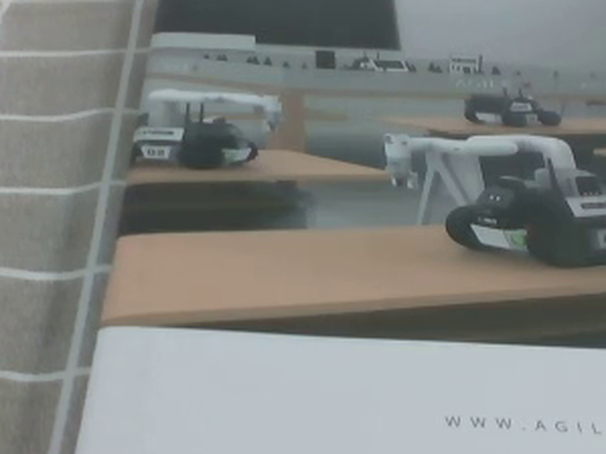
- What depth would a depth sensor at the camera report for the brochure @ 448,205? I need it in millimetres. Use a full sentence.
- Measured from the camera, the brochure @ 448,205 is 312mm away.
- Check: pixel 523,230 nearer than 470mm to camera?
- Yes
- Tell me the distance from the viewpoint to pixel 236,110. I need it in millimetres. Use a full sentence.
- Pixel 236,110 lies at roughly 347mm from the camera.
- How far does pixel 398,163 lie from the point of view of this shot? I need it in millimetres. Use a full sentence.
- Pixel 398,163 lies at roughly 328mm from the camera.
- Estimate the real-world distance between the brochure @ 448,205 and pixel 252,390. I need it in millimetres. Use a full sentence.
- The Euclidean distance from the brochure @ 448,205 to pixel 252,390 measures 79mm.
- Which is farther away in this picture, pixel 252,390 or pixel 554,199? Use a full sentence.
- Between pixel 252,390 and pixel 554,199, the more distant from the lens is pixel 554,199.
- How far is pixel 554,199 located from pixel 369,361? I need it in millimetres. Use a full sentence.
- distance from pixel 554,199 to pixel 369,361 is roughly 72mm
